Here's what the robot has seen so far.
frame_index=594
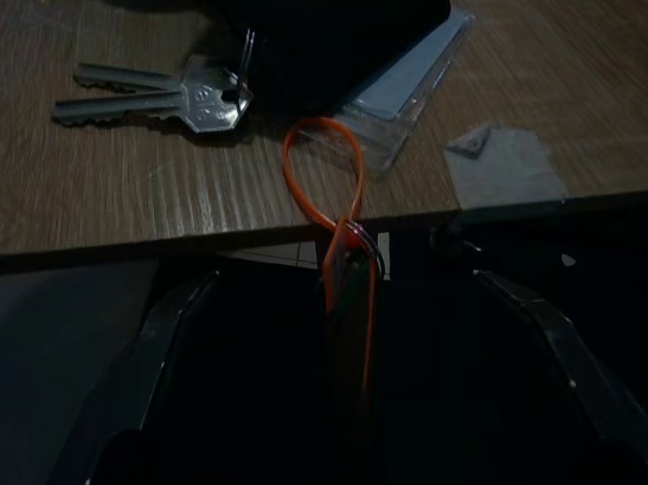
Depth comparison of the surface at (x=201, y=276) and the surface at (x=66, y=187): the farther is the surface at (x=66, y=187).
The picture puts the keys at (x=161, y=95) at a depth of 14.3 cm.
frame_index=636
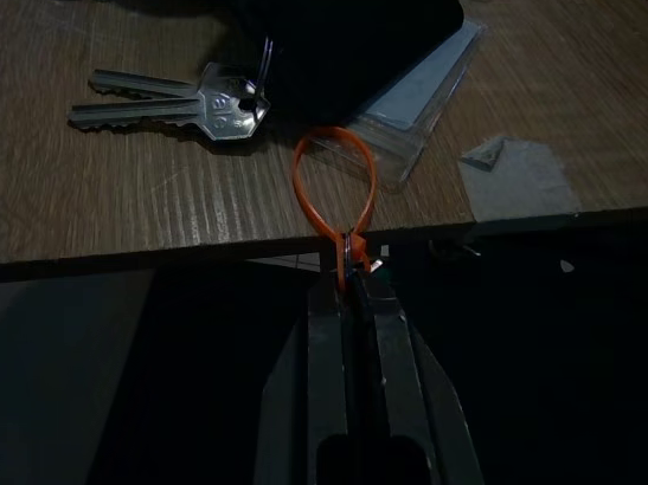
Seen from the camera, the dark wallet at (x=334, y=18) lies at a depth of 15.7 cm.
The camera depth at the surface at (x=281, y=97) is 14.7 cm.
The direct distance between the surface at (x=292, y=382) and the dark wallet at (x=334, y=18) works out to 12.7 cm.
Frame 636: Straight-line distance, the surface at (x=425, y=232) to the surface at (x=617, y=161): 8.5 cm.
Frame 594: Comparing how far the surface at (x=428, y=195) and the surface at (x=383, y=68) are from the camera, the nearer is the surface at (x=428, y=195).
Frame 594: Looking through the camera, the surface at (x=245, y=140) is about 14.5 cm away.
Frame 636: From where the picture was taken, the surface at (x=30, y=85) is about 14.2 cm away.
